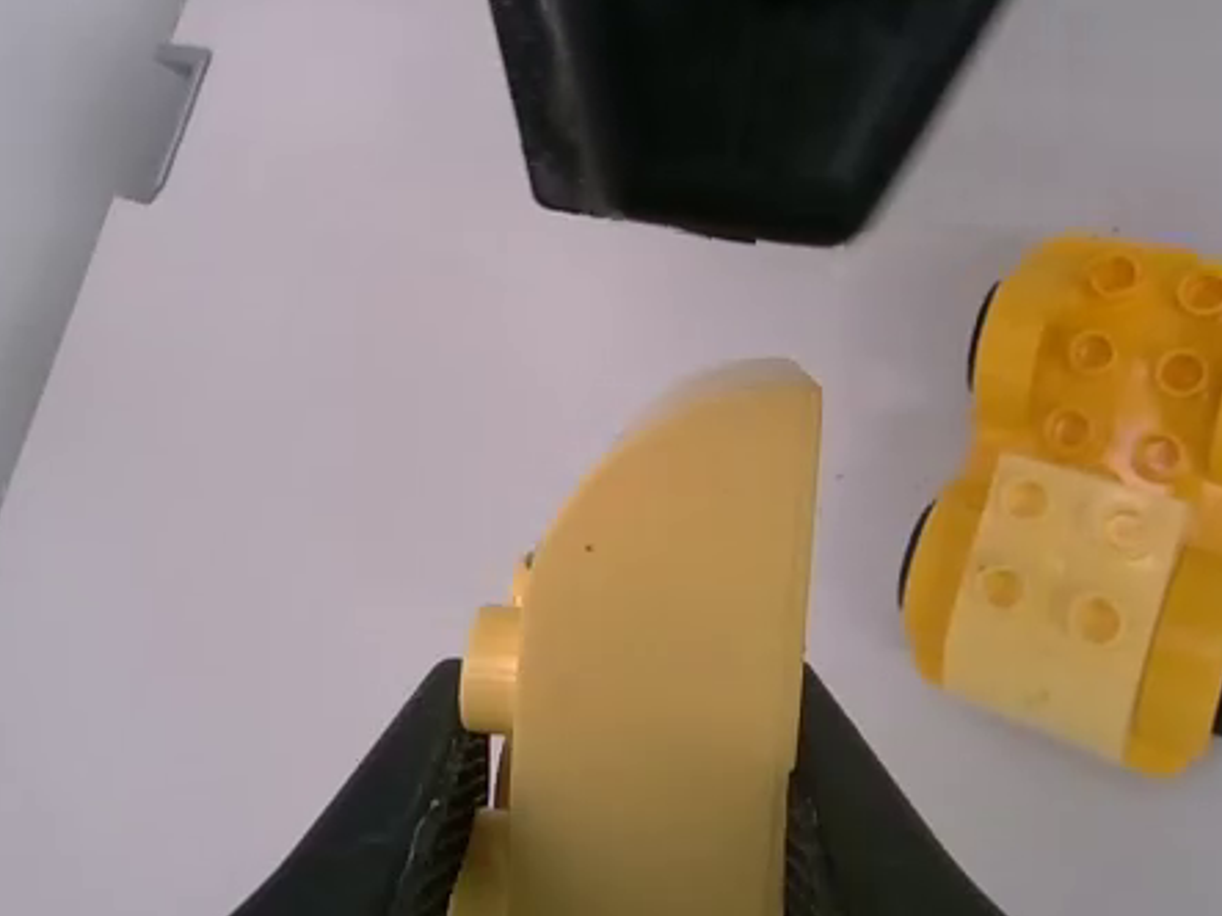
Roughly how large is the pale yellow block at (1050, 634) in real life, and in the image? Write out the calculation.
Physical size: about 4.6 cm
Endpoints: (1026, 723), (1094, 478)
Size in the image = sqrt((1094 - 1026)^2 + (723 - 478)^2) = 254 px
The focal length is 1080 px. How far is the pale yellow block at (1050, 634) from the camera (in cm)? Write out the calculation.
Depth = focal length * physical size / size in the image = 1080 * 4.6 / 254 = 19.6 cm
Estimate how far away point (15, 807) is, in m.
0.376
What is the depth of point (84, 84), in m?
0.437
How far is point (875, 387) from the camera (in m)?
0.252
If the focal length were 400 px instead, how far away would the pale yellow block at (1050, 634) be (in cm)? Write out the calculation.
Depth = focal length * physical size / size in the image = 400 * 4.6 / 254 = 7.2 cm
